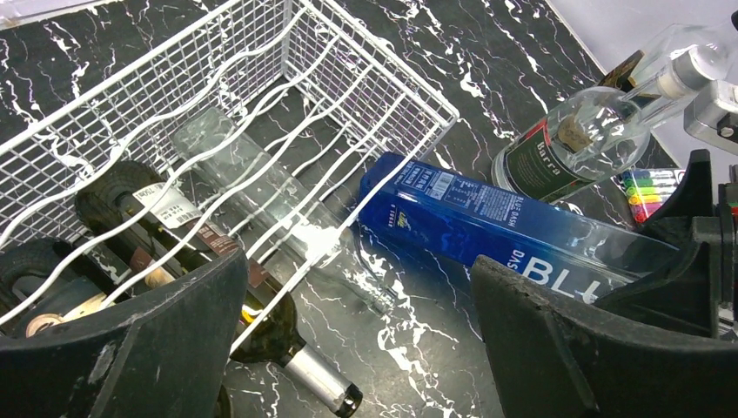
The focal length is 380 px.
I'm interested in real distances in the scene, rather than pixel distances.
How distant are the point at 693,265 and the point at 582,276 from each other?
74mm

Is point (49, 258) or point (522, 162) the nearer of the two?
point (49, 258)

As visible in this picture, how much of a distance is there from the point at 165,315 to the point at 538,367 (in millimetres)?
91

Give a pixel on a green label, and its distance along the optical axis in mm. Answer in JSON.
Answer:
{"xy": [593, 131], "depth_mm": 349}

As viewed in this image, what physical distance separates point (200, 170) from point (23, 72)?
9.24 inches

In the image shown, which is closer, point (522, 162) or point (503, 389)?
point (503, 389)

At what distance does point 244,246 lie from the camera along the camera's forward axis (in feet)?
1.28

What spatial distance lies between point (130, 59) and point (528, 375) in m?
0.50

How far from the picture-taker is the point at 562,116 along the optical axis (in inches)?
14.51

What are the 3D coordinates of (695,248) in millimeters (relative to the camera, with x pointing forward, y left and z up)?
(222, -199, -21)

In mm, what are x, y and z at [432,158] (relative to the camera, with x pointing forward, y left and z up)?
(474, -88, 69)

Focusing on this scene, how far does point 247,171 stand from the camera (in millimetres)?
345

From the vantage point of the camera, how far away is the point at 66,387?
0.06m

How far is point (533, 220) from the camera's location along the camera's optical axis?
1.040ft

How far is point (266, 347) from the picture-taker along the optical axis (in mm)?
302

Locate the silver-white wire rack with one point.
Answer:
(348, 78)

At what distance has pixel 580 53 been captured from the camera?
59.8 centimetres

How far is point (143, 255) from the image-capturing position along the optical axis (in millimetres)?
296

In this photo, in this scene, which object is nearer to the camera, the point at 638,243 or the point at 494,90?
the point at 638,243
